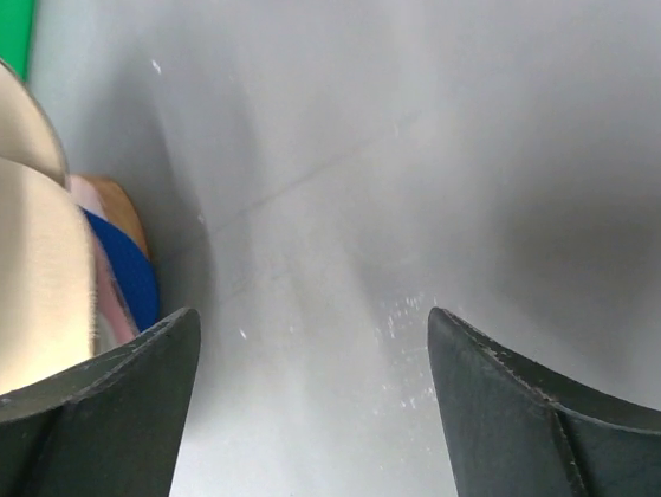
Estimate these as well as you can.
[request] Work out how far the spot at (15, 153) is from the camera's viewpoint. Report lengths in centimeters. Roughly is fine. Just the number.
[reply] 20
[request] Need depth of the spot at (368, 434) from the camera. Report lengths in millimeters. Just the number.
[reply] 200
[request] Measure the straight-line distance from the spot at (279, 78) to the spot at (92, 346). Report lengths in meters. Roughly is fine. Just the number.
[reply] 0.15
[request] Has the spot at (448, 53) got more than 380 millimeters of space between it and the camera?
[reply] nope
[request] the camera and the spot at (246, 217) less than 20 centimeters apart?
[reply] nope
